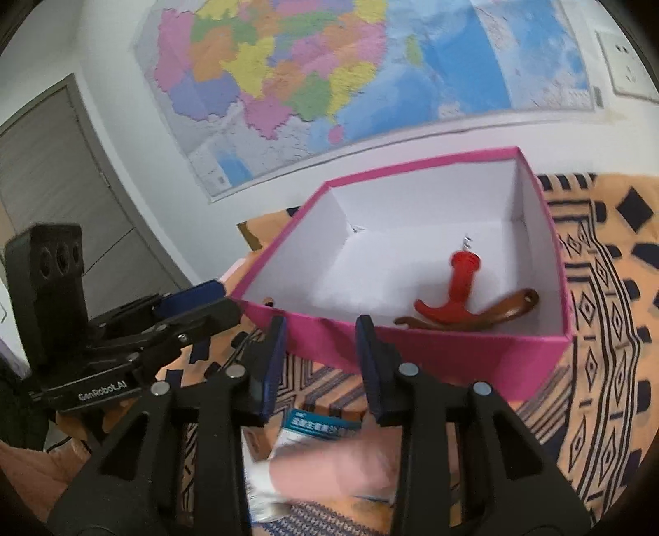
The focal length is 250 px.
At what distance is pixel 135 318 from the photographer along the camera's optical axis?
0.501 ft

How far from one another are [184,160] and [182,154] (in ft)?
0.07

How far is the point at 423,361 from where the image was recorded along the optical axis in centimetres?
14.8

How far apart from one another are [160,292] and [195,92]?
3.714 ft

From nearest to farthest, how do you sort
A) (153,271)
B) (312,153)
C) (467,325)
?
(467,325) < (312,153) < (153,271)

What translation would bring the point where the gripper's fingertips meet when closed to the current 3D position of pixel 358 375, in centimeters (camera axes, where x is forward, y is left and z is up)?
(10.5, -3.7, -7.9)

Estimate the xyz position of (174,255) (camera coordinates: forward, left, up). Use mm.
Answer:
(1268, 823, 23)

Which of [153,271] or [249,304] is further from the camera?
[153,271]

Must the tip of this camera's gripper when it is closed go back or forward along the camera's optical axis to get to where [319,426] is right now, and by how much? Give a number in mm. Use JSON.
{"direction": "forward", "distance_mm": 57}

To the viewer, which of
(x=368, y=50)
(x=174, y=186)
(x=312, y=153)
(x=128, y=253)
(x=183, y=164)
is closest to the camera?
(x=368, y=50)

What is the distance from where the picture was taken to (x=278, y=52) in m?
0.31

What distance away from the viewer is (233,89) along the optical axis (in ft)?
1.31

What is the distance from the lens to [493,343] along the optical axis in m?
0.10

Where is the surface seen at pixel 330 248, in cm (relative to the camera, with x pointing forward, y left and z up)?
(39.3, -1.6, 1.8)

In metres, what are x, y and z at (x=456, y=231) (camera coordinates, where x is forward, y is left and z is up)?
(0.311, -0.187, 0.039)

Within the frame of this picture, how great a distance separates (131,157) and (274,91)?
0.97 metres

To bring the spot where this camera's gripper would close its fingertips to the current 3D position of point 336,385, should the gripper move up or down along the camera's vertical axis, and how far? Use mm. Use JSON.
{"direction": "down", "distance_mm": 91}

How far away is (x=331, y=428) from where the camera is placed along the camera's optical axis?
181 millimetres

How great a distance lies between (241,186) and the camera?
59.4 cm

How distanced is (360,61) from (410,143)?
139 mm

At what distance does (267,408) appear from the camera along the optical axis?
0.07m

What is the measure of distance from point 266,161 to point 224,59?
0.24m

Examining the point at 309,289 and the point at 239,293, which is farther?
the point at 309,289

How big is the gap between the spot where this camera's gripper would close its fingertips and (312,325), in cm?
5.9

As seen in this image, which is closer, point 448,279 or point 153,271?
point 448,279

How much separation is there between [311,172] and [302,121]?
10.0cm

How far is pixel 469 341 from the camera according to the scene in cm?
11.0
